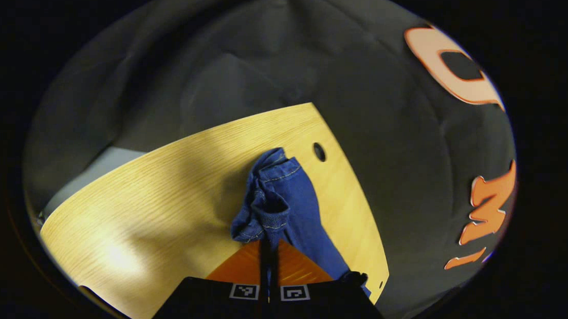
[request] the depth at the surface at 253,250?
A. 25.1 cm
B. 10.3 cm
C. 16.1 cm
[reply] B. 10.3 cm
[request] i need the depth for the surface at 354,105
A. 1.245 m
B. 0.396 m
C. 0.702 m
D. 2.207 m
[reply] B. 0.396 m
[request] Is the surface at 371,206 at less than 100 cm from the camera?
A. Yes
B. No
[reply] A. Yes
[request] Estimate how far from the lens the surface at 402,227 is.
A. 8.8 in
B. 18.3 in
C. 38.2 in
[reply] B. 18.3 in
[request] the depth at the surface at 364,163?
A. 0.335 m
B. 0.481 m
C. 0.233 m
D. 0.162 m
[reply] B. 0.481 m
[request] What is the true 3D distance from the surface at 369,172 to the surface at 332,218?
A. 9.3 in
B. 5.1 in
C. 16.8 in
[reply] A. 9.3 in
